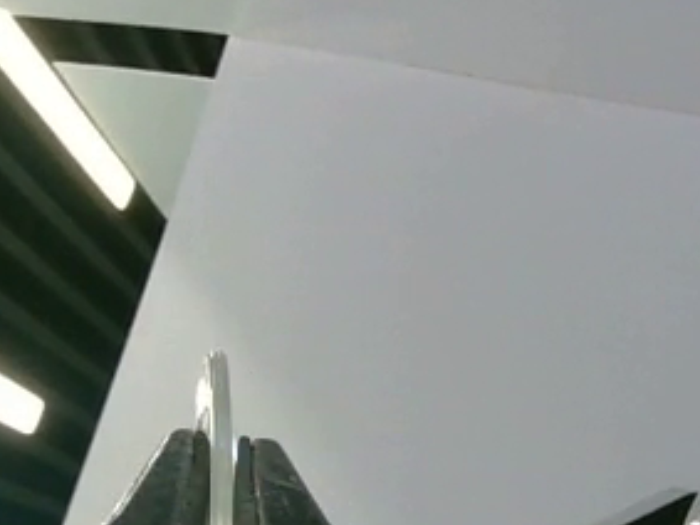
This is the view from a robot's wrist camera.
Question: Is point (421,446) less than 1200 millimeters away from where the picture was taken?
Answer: yes

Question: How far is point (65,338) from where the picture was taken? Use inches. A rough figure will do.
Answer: Close to 122 inches.

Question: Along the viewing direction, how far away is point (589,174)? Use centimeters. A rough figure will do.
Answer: It's roughly 92 centimeters from the lens.

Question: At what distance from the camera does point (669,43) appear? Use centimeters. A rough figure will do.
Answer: About 84 centimeters from the camera.

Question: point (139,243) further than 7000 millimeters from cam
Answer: no

